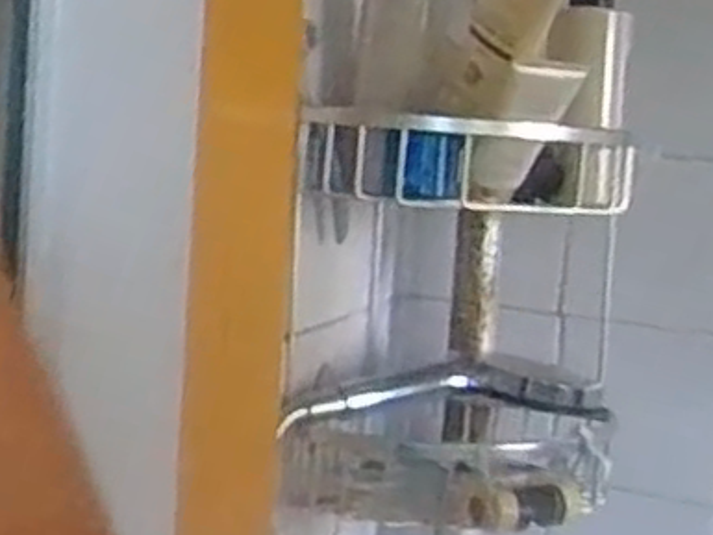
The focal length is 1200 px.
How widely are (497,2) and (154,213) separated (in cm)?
41.2

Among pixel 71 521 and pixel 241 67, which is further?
pixel 241 67

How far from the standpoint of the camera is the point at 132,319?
481 millimetres

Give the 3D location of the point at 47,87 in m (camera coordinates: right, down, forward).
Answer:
(-0.112, -0.065, 0.427)

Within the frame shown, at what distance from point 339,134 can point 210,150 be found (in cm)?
10.8

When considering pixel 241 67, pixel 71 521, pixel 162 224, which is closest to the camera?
pixel 71 521

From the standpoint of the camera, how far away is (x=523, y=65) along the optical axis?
80.8cm

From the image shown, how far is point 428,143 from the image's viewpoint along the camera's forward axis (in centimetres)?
81.4

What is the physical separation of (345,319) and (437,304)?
0.309 feet

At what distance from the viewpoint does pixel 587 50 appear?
2.967 feet

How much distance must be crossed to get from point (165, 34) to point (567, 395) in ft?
1.82

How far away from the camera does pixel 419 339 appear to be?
1073 millimetres

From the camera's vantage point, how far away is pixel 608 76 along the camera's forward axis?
2.961 feet

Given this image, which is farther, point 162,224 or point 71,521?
point 162,224

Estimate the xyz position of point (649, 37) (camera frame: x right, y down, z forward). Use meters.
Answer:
(0.254, -0.200, 1.034)

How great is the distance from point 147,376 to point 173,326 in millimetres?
28

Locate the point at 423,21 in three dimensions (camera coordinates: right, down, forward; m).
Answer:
(0.049, -0.181, 0.867)

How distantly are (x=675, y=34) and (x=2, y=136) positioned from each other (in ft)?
2.39

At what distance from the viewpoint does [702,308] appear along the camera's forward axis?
108.9 cm

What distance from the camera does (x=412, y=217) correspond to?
3.451 feet

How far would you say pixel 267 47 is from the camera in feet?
2.50

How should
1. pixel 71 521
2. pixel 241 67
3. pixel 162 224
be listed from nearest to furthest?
pixel 71 521
pixel 162 224
pixel 241 67
